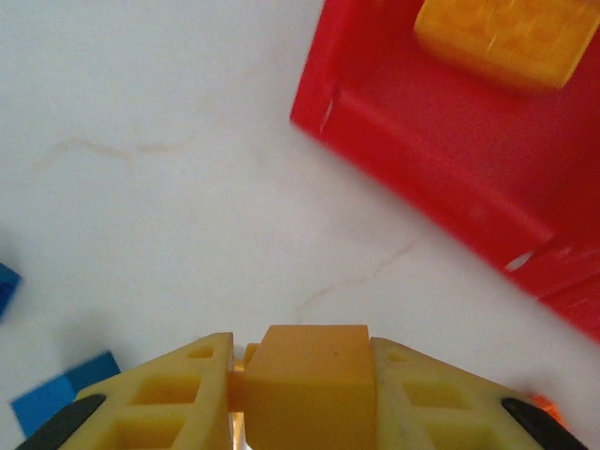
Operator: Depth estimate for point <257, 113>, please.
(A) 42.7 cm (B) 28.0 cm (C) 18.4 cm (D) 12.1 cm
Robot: C
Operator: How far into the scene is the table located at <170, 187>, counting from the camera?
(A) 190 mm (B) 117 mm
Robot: A
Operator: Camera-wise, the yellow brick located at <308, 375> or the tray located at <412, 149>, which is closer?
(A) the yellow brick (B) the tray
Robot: A
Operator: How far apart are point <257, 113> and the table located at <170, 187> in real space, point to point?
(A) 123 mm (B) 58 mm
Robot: B
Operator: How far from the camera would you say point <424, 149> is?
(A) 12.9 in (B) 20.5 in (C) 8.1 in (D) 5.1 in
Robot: D
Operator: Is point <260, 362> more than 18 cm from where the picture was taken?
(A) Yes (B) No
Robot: B
